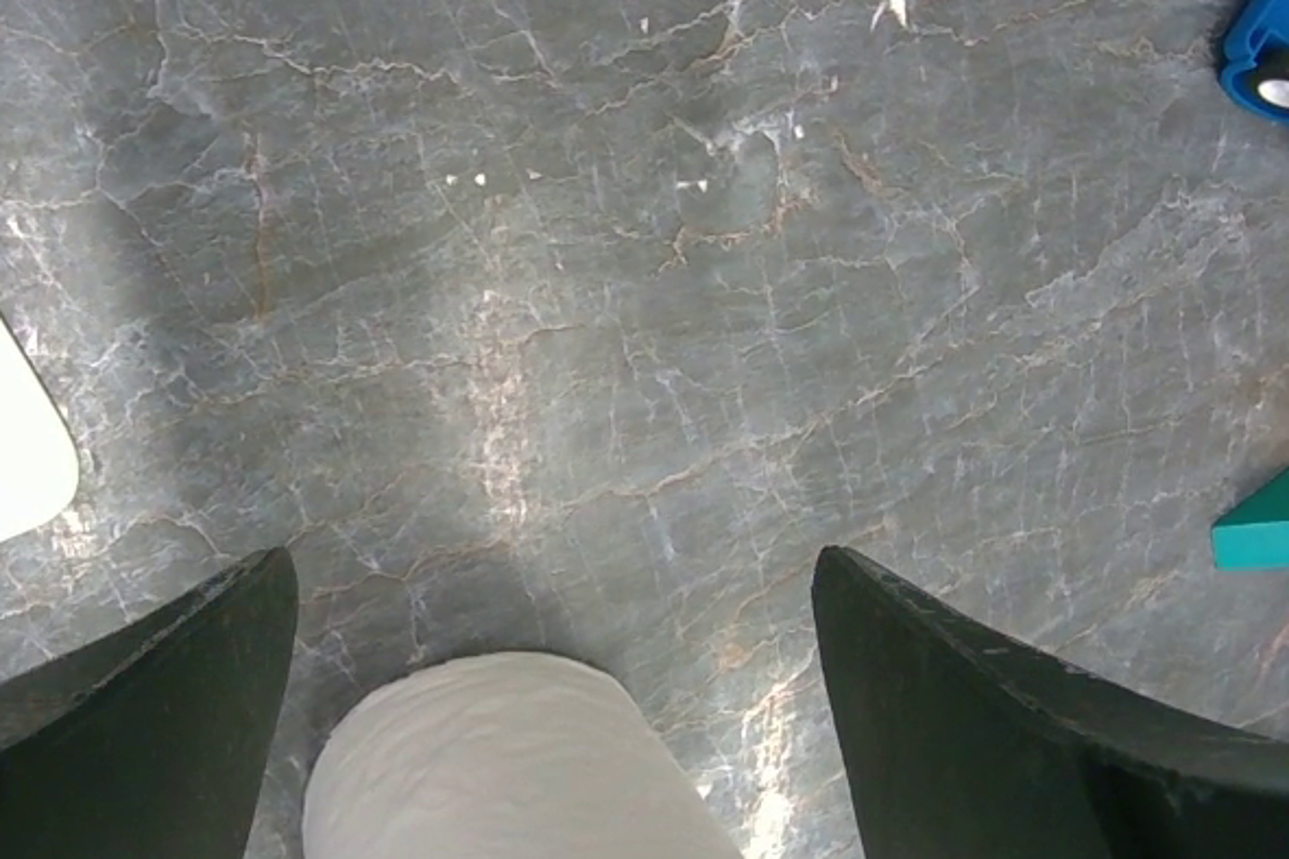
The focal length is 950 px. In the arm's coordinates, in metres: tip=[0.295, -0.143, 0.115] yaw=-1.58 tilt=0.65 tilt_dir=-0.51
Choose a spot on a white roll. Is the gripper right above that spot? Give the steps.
White roll: at (522, 851)
Going straight down, the gripper lands at: (416, 403)
Offset right in the image: about 0.004 m
Offset up in the image: about -0.082 m
Image right, in the arm's axes = (cos(yaw), sin(yaw)) = (cos(-1.58), sin(-1.58)) = (-0.009, -1.000)
Image up, in the arm's axes = (-sin(yaw), cos(yaw)) = (1.000, -0.009)
Move = offset right * image right + offset up * image up = 0.004 * (-0.009, -1.000) + (-0.082) * (1.000, -0.009) = (-0.082, -0.003) m
Goal = tip + move = (0.295, -0.143) + (-0.082, -0.003) = (0.213, -0.146) m
Distance to move = sqrt((-0.082)^2 + (-0.003)^2) = 0.082 m
Lined up (within 0.02 m)? 0.082 >= 0.02, so no
